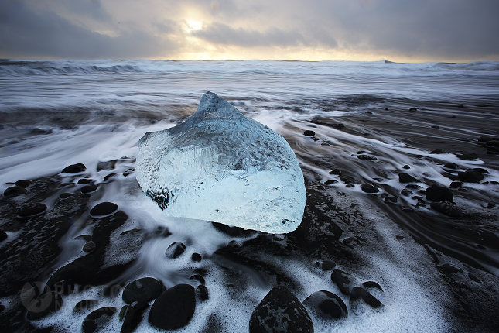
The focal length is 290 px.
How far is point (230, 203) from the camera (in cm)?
111.2
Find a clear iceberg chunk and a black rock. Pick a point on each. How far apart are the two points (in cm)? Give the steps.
Clear iceberg chunk: pixel (223, 170), depth ≈ 115.8 cm
Black rock: pixel (173, 307), depth ≈ 84.0 cm
Difference in the image plane ≈ 41.2 cm
Depth difference = 115.8 - 84.0 = 31.8 cm
Total distance = √(difference in the image plane² + depth difference²) = √(41.2² + 31.8²) = 52.0 cm
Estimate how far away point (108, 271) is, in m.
1.007
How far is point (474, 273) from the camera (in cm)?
98.5
